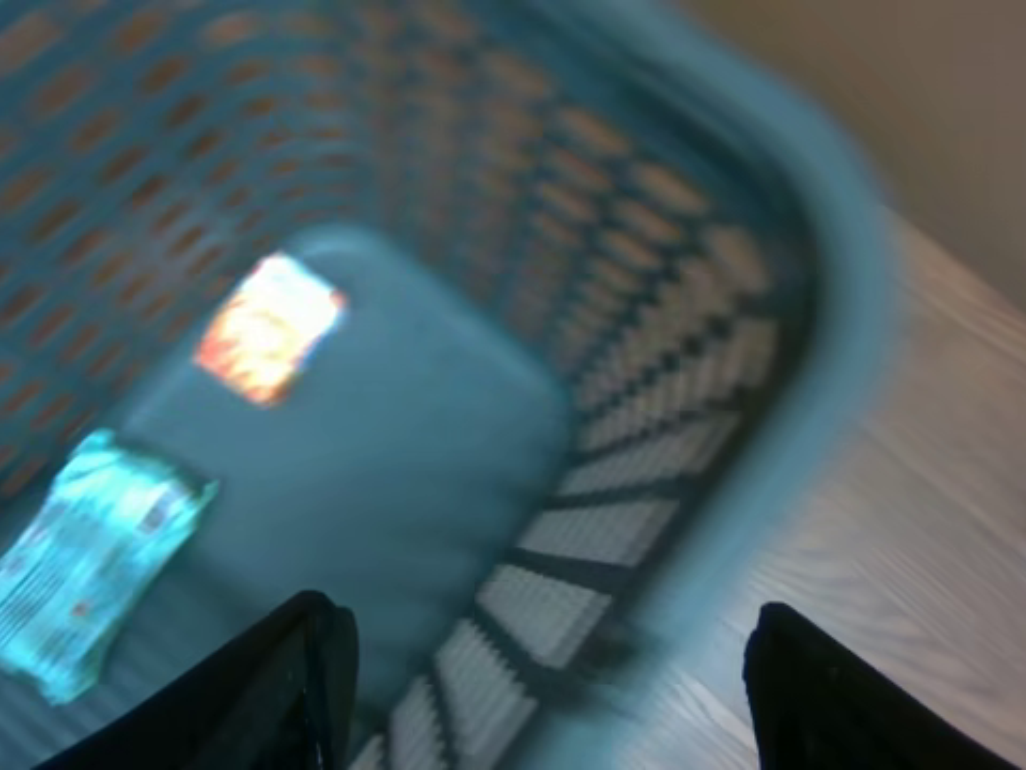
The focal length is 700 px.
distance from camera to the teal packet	353 mm
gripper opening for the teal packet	69 mm
